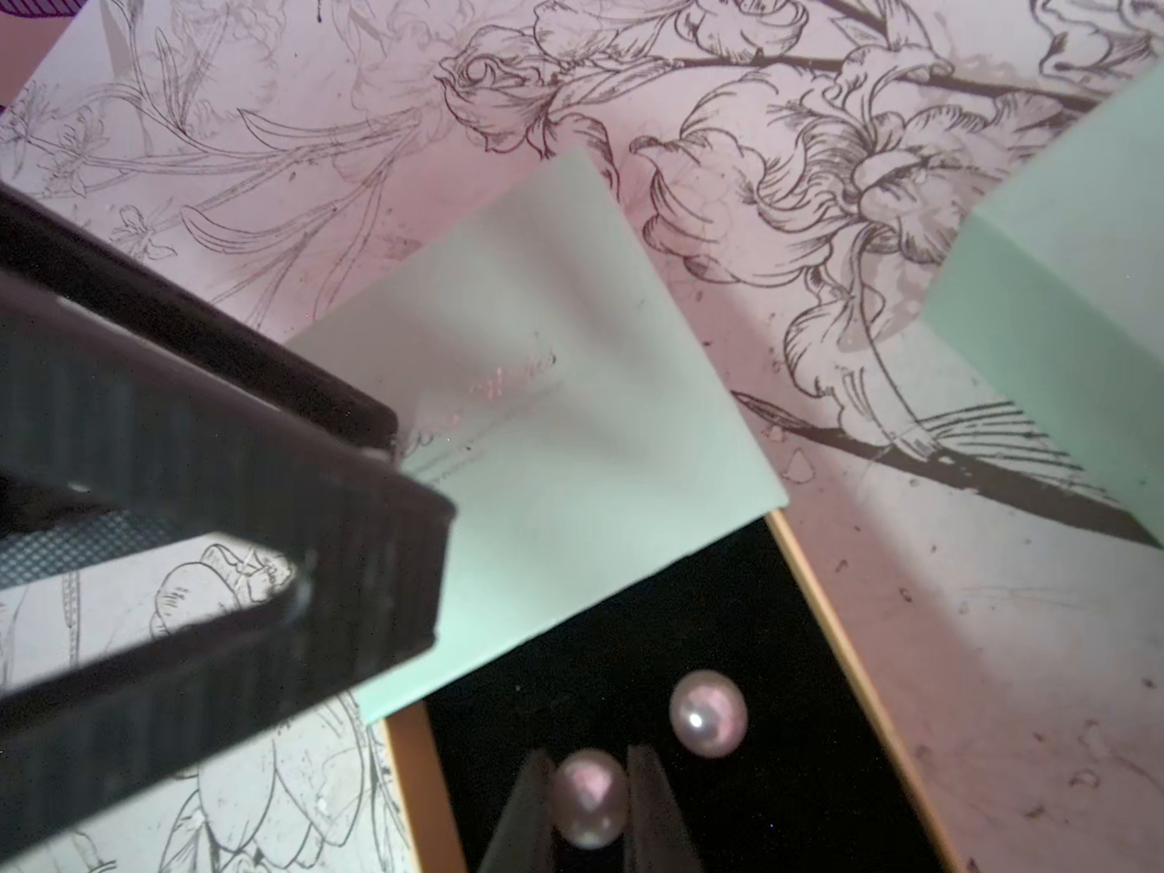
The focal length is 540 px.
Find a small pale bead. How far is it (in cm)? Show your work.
Pixel: (706, 698)
Edges: (670, 714), (747, 714)
Apparent size = 747 - 670 = 77 px
Real size ≈ 1.4 cm
Depth = focal length × real size / apparent size = 540 × 1.4 / 77 = 9.8 cm
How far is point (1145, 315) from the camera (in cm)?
8.6
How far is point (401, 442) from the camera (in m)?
0.120
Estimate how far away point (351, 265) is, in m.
0.186
